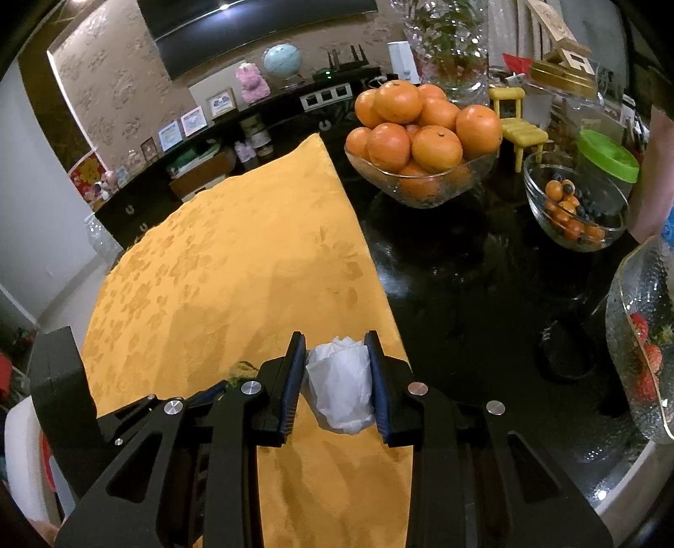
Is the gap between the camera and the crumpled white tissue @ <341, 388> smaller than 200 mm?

Yes

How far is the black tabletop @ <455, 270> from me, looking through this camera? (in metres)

0.215 m

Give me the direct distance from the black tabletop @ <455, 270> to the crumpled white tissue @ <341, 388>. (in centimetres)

17.1 cm

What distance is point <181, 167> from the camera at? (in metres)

1.086 m

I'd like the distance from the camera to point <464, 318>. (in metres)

0.185 m

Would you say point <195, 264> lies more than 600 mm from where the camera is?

No

